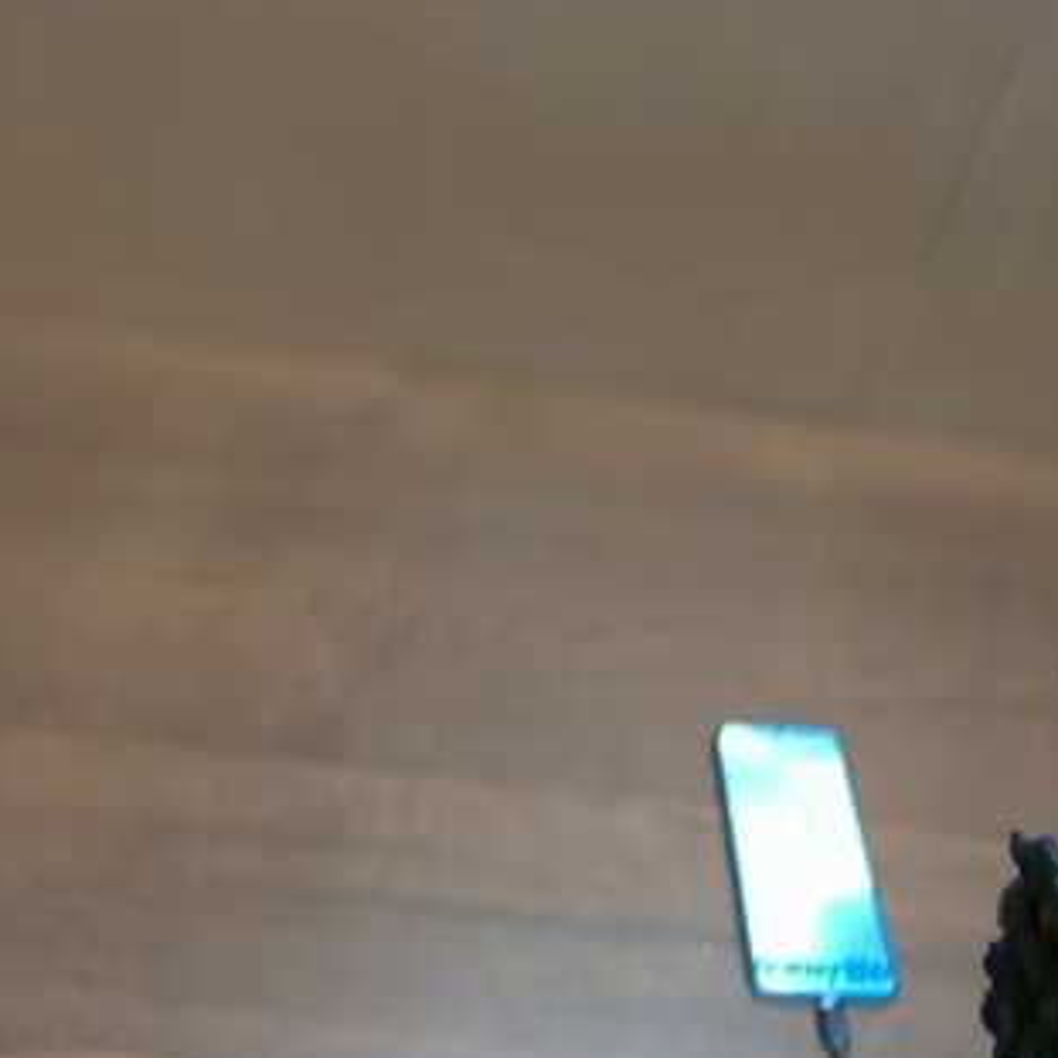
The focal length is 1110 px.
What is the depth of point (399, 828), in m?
0.588
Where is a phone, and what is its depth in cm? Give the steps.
Pixel: (801, 858)
Edge pixels: (784, 724), (827, 1000)
Size in the image = √((827 - 784)² + (1000 - 724)²) = 279 px
Real size ≈ 15.9 cm
Depth = focal length · real size / size in the image = 1110 · 15.9 / 279 = 63.3 cm
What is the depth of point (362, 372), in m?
0.860
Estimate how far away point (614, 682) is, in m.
0.675
